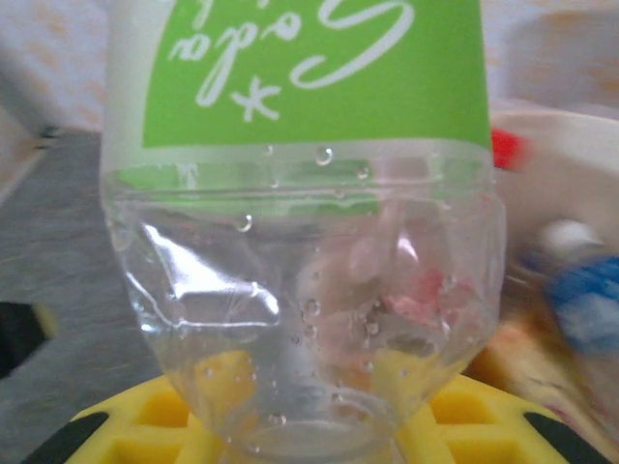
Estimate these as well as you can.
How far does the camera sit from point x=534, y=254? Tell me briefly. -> Somewhere near 12.2 inches.
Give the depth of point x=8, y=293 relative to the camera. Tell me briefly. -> 22.1 inches from the camera.
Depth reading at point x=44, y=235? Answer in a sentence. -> Point x=44, y=235 sits about 24.1 inches away.
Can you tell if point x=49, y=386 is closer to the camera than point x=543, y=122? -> No
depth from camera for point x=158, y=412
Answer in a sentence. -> It's about 2.6 inches away.
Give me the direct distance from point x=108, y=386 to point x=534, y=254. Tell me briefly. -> ~19.8 inches
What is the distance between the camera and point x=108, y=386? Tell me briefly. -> 18.7 inches.
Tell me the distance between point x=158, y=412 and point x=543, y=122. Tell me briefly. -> About 10.6 inches.
